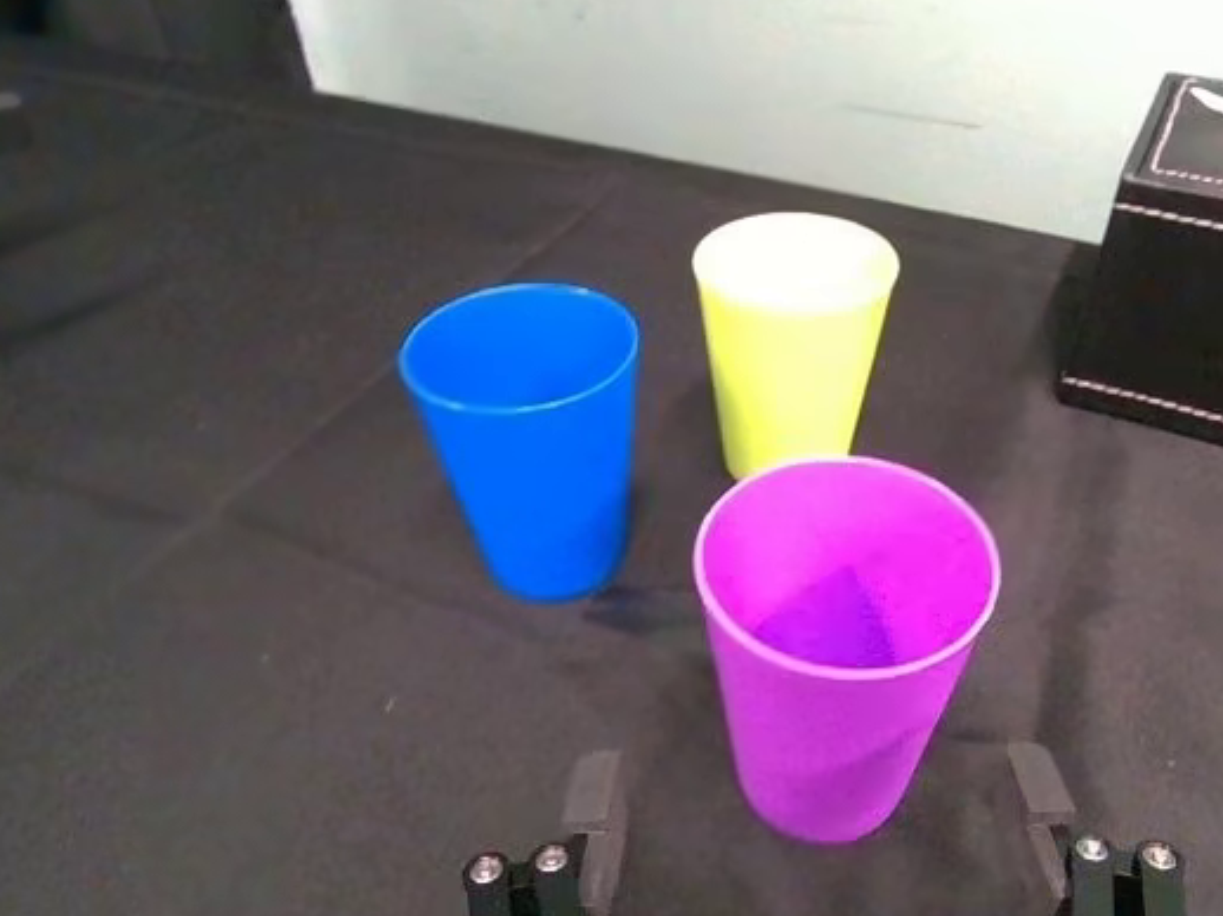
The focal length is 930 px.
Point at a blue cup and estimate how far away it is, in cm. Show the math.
Pixel: (520, 374)
Edge pixels: (504, 586), (523, 284)
Size in the image = √((523 − 504)² + (586 − 284)²) = 303 px
Physical size ≈ 9.2 cm
Distance = focal length × physical size ÷ size in the image = 930 × 9.2 ÷ 303 = 28.2 cm
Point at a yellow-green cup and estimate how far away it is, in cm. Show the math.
Pixel: (794, 284)
Edge pixels: (710, 353), (882, 325)
Size in the image = √((882 − 710)² + (353 − 325)²) = 174 px
Physical size ≈ 5.5 cm
Distance = focal length × physical size ÷ size in the image = 930 × 5.5 ÷ 174 = 29.4 cm
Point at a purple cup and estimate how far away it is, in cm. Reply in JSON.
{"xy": [846, 570], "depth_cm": 23.6}
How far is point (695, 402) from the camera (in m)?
0.373
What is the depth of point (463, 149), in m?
0.560
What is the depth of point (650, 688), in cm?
26.7
